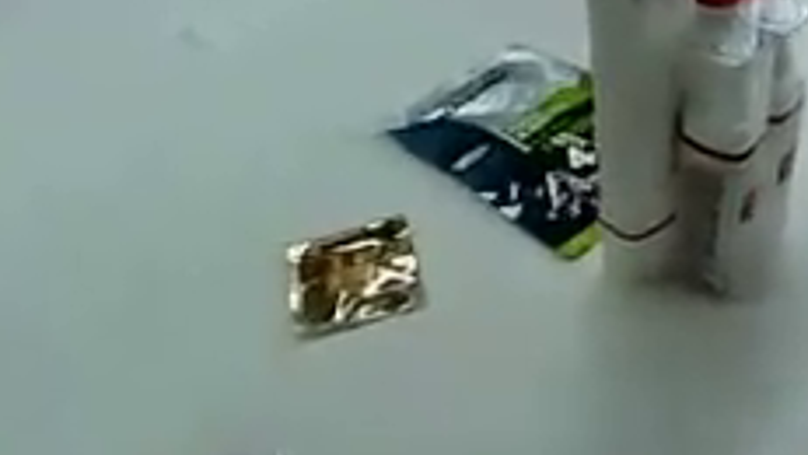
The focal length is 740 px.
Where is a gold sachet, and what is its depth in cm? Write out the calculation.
Location: (355, 271)
Edge pixels: (288, 296), (416, 261)
Size in pixels = sqrt((416 - 288)^2 + (296 - 261)^2) = 133 px
True size: about 6.5 cm
Depth = focal length * true size / size in pixels = 740 * 6.5 / 133 = 36.2 cm
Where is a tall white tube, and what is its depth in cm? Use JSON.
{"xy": [634, 50], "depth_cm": 24.6}
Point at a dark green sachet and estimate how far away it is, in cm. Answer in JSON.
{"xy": [515, 145], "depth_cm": 40.8}
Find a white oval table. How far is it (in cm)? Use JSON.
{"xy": [190, 124], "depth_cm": 47.2}
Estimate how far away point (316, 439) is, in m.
0.278
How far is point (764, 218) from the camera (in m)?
0.296
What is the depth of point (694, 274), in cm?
31.1
